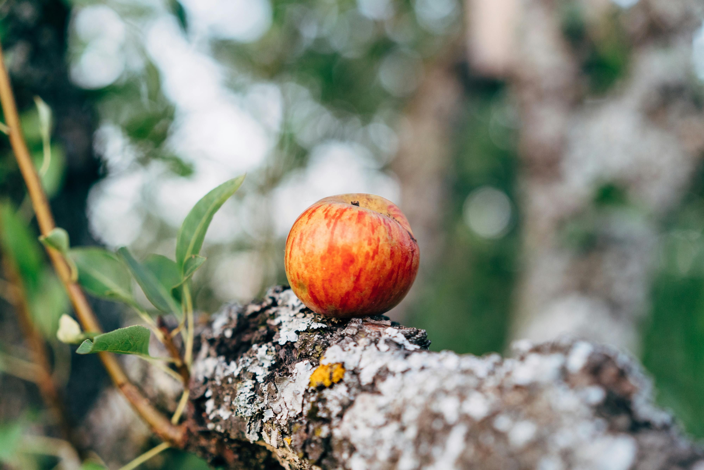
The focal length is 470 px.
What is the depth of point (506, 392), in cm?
15.5
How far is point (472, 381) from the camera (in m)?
0.161
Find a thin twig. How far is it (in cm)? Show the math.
Location: (189, 325)
Edge pixels: (186, 281), (189, 366)
Size in the image = √((189 - 186)² + (366 - 281)²) = 85 px
Physical size ≈ 4.3 cm
Distance from the camera = focal length × physical size / size in the image = 470 × 4.3 / 85 = 23.8 cm
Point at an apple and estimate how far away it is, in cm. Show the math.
Location: (350, 256)
Edge pixels: (286, 266), (417, 245)
Size in the image = √((417 - 286)² + (266 - 245)²) = 133 px
Physical size ≈ 6.1 cm
Distance from the camera = focal length × physical size / size in the image = 470 × 6.1 / 133 = 21.6 cm
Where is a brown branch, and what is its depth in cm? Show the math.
Location: (175, 356)
Edge pixels: (161, 325), (187, 387)
Size in the image = √((187 - 161)² + (387 - 325)²) = 67 px
Physical size ≈ 3.4 cm
Distance from the camera = focal length × physical size / size in the image = 470 × 3.4 / 67 = 23.9 cm
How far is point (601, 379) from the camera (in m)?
0.149
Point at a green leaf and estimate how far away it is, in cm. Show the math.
Location: (202, 220)
Edge pixels: (176, 262), (242, 175)
Size in the image = √((242 - 176)² + (262 - 175)²) = 109 px
Physical size ≈ 5.2 cm
Distance from the camera = focal length × physical size / size in the image = 470 × 5.2 / 109 = 22.4 cm
